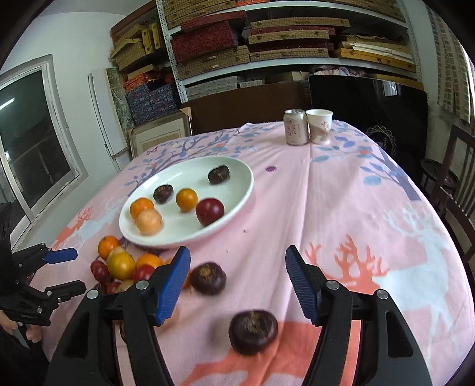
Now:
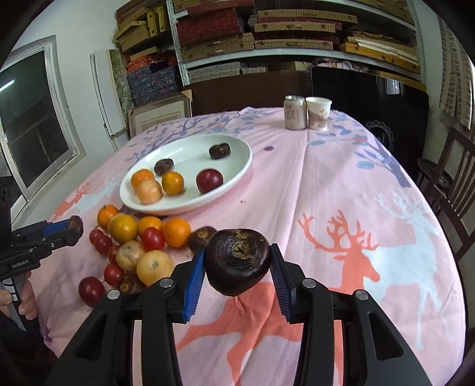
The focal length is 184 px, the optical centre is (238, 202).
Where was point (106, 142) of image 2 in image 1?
[108, 162]
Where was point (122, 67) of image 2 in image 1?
[120, 86]
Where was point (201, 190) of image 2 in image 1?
[201, 222]
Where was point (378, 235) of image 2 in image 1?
[388, 258]
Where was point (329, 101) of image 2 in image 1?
[331, 113]
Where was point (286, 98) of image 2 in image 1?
[286, 112]
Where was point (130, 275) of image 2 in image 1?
hidden
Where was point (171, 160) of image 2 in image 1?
[170, 187]
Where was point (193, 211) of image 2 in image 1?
[194, 244]
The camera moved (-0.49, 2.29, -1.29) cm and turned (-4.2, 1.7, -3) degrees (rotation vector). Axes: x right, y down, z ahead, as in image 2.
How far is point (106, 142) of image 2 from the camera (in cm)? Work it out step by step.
Match in image 1: (108, 162)
Lens distortion: too large to triangulate
Depth by eye ≈ 119.7 cm
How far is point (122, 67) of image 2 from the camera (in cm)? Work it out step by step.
Match in image 1: (120, 86)
Lens distortion: too large to triangulate
Depth by eye ≈ 108.6 cm
